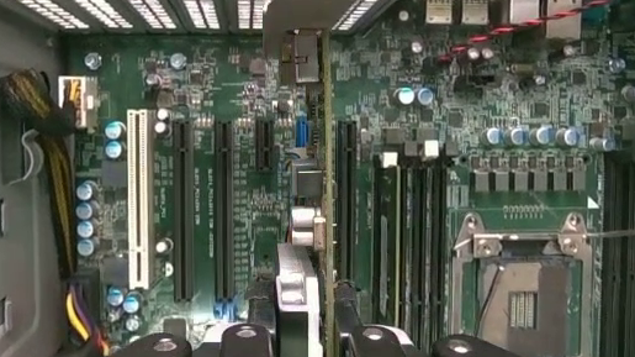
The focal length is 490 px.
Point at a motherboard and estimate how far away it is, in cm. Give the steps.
Position in the image: (471, 148)
Endpoints: (80, 203), (604, 194)
Span in pixels = √((604 − 80)² + (203 − 194)²) = 524 px
Actual span ≈ 27.6 cm
Depth = focal length × actual span ÷ span in pixels = 490 × 27.6 ÷ 524 = 25.8 cm
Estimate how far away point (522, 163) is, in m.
0.26
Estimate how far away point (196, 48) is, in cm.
24.6
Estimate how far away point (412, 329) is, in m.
0.25
